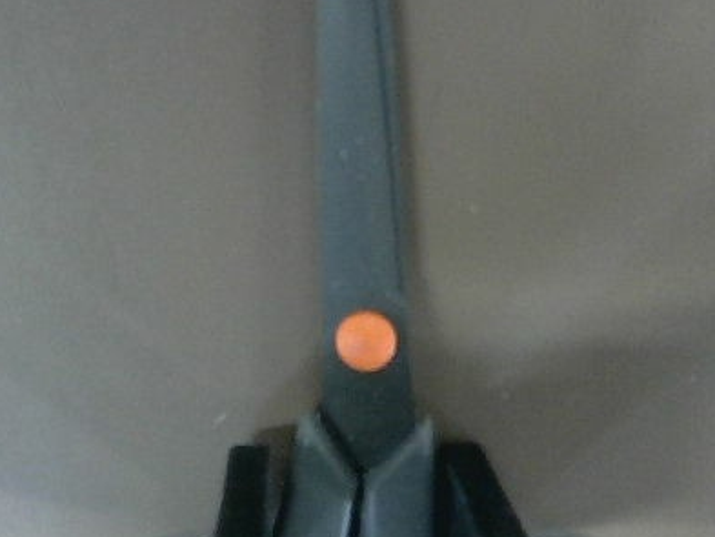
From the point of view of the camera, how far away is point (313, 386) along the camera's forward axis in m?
0.155

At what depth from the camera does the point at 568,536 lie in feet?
0.528

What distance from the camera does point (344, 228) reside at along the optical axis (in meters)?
0.144

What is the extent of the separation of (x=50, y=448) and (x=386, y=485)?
0.215ft

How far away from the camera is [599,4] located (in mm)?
139

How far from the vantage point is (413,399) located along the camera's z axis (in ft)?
0.490

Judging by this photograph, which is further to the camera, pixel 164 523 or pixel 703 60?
pixel 164 523

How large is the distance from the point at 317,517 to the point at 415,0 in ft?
0.293

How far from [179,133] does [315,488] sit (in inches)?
2.62

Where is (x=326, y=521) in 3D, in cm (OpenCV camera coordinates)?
(-0.5, 4.4, 14.7)

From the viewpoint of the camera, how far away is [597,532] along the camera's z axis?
161 mm

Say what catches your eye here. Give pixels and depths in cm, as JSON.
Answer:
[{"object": "scissors", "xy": [361, 239], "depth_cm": 14.4}]

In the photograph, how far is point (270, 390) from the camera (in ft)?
0.511

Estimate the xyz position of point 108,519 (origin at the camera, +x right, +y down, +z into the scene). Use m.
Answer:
(-0.049, 0.049, 0.163)

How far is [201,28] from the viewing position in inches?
5.53

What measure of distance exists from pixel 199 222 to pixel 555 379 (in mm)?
70
